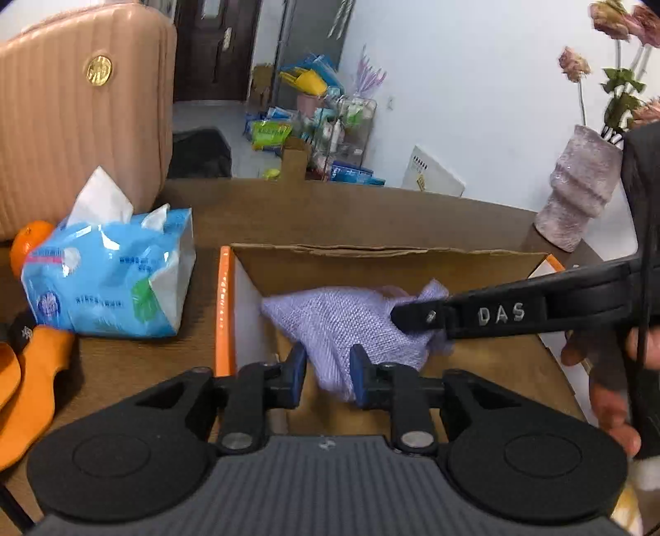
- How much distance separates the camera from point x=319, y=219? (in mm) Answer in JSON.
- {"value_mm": 359}
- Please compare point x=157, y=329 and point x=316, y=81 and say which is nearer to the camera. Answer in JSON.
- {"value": "point x=157, y=329"}
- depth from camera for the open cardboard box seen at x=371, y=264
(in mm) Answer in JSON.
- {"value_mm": 226}
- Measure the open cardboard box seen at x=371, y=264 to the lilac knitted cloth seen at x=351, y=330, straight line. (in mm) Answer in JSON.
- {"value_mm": 71}
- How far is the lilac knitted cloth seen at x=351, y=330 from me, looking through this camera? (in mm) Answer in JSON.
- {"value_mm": 170}
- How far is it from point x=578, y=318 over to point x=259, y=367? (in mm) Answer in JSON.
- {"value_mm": 117}
